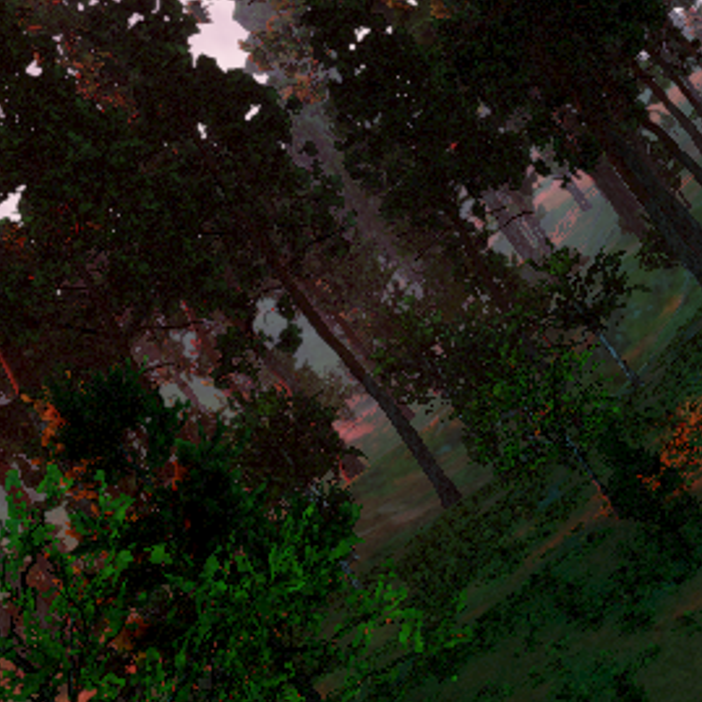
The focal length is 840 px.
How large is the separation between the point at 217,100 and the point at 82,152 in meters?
9.42

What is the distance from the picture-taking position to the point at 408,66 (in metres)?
37.7

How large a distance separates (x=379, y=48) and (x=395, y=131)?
4.80 metres

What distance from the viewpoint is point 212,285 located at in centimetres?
3823

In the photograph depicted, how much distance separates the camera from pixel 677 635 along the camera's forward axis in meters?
17.5

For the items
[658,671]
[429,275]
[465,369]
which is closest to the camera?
[658,671]

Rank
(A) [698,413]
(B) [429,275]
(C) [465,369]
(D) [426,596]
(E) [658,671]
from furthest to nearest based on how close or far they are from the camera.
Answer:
1. (B) [429,275]
2. (C) [465,369]
3. (D) [426,596]
4. (A) [698,413]
5. (E) [658,671]

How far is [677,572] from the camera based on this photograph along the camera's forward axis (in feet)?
64.1

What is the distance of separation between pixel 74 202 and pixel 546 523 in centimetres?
2478

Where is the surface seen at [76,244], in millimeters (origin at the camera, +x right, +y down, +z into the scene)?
(-10903, -4630, 36960)

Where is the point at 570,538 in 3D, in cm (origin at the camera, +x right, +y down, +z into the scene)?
(679, 567, 2538)

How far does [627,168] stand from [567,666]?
1852cm

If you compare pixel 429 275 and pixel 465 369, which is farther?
pixel 429 275

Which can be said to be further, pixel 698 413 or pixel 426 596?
pixel 426 596

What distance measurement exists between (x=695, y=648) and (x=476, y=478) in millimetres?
26402

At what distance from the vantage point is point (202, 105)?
4330 cm

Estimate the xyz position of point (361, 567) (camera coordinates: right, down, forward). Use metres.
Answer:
(0.85, 9.82, 40.49)

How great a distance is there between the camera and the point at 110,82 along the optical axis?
61563 millimetres

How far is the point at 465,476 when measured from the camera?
45.1 m

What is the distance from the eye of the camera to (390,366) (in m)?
46.0

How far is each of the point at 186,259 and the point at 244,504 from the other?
75.2 feet

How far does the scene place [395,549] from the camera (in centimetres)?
3981
